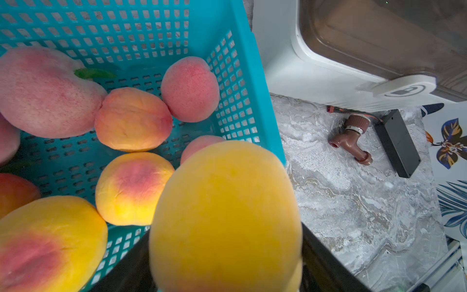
Which one is less deep in the scene, the yellow peach located at (133, 178) or the basket located at (129, 38)?
A: the basket
B: the yellow peach
Answer:
B
I need the width of the pink peach located at (188, 86).
A: 6.4 centimeters
B: 13.2 centimeters
Answer:
A
From where this photo was taken, how far away is the pink peach located at (188, 86)?
A: 48.2 centimeters
B: 79.7 centimeters
C: 29.1 centimeters
D: 17.6 centimeters
Answer:
D
